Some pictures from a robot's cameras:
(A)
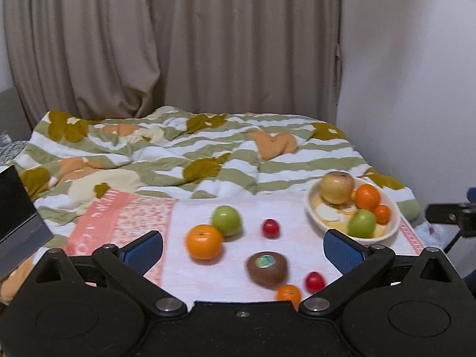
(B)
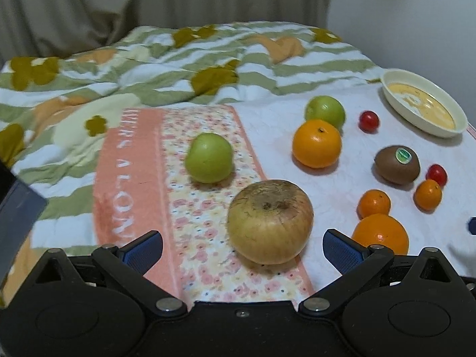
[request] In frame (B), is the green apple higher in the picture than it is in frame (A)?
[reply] Yes.
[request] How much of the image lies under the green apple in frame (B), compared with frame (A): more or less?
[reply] More.
